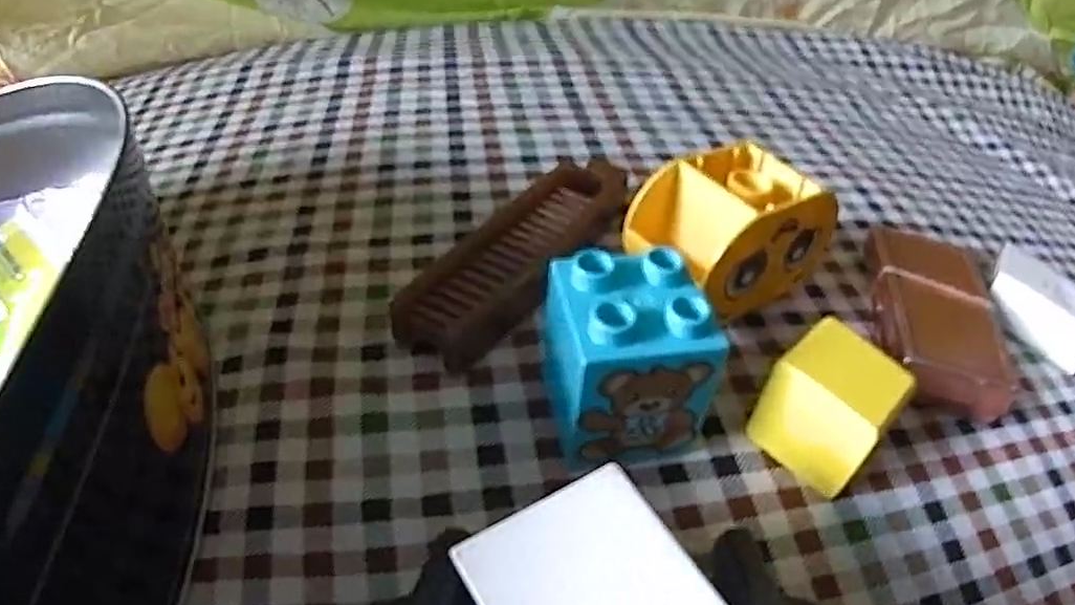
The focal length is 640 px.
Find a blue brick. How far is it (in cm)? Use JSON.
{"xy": [633, 338], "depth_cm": 12.4}
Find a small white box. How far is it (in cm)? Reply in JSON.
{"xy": [1046, 309], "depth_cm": 18.8}
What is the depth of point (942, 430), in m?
0.169
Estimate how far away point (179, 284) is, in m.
0.137
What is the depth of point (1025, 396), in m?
0.183
